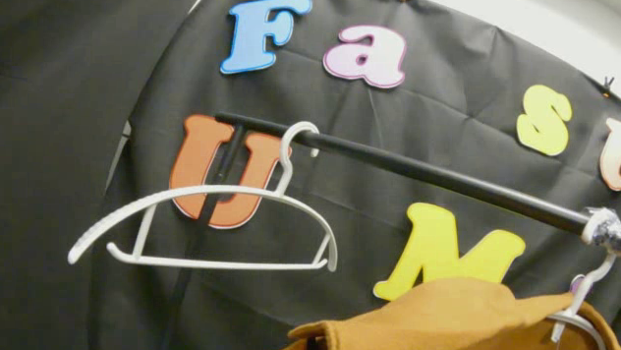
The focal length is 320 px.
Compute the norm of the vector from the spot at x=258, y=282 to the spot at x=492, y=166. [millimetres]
approximately 701 millimeters
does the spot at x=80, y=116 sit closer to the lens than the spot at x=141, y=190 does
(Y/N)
Y
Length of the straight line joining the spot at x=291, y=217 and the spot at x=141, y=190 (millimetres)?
approximately 461 millimeters
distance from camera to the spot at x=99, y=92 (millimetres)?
approximately 699 millimeters
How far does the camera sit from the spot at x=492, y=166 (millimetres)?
approximately 726 millimeters
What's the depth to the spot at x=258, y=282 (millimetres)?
approximately 752 millimeters
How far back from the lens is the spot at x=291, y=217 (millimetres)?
approximately 773 millimeters
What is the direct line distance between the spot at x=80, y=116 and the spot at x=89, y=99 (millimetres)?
approximately 57 millimeters
